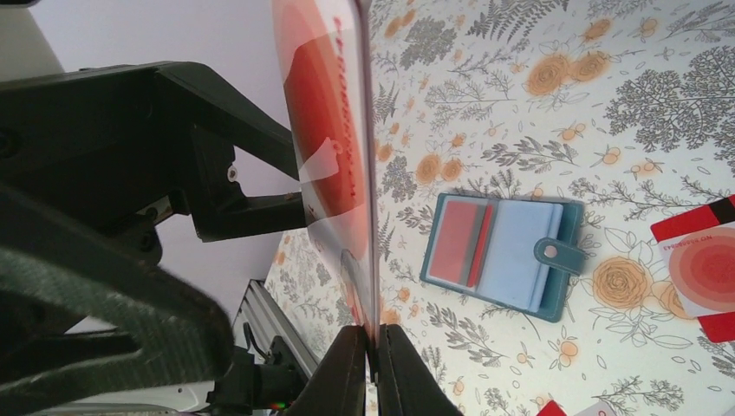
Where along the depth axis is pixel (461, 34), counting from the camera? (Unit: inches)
20.0 inches.
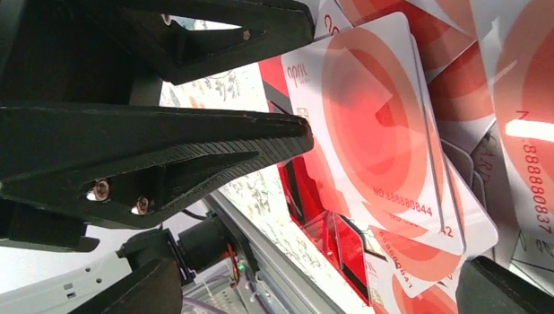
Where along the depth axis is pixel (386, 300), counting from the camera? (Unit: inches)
6.8 inches.
